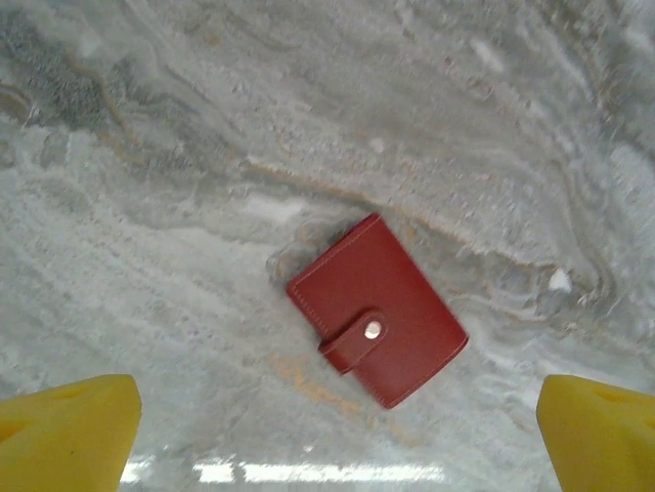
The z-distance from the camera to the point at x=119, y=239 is 22 cm.
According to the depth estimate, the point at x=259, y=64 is 25 cm from the camera.
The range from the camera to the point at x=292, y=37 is 25 cm.
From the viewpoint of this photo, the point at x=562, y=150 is 31 cm away.
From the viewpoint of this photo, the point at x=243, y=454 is 24 cm away.
